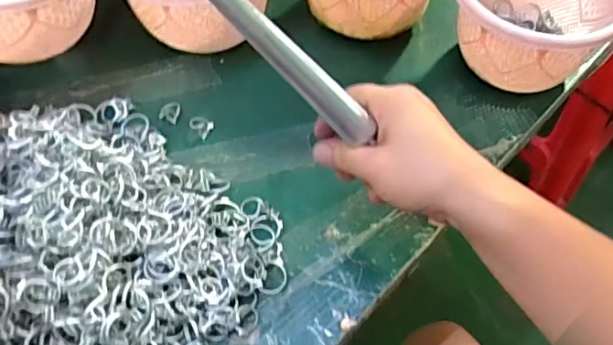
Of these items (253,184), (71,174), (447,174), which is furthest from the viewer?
(253,184)

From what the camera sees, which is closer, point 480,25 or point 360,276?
point 360,276

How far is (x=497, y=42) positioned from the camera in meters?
0.422

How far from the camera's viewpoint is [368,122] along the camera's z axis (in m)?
0.331

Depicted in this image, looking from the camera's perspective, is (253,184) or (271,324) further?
(253,184)

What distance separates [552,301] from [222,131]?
0.291m

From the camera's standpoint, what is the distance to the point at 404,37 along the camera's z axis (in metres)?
0.521

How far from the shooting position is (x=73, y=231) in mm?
351

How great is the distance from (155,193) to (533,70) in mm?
309

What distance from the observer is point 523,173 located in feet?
3.810

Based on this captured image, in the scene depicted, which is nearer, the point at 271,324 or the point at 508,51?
the point at 271,324

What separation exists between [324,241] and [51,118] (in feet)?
0.766

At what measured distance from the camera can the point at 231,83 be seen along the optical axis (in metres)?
0.496

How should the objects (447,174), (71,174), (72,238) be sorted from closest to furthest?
1. (447,174)
2. (72,238)
3. (71,174)

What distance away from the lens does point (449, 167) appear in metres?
0.295

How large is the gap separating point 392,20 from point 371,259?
0.219 metres

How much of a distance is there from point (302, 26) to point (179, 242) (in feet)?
0.848

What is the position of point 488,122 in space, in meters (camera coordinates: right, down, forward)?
(0.159, -0.044, 0.456)

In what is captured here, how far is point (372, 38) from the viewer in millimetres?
512

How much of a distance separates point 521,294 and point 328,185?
17.3 cm

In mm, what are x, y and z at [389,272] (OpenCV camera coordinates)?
(61, 73, 383)

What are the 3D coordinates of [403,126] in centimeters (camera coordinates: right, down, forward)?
(5.8, -2.6, 31.0)

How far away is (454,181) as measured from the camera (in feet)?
0.965
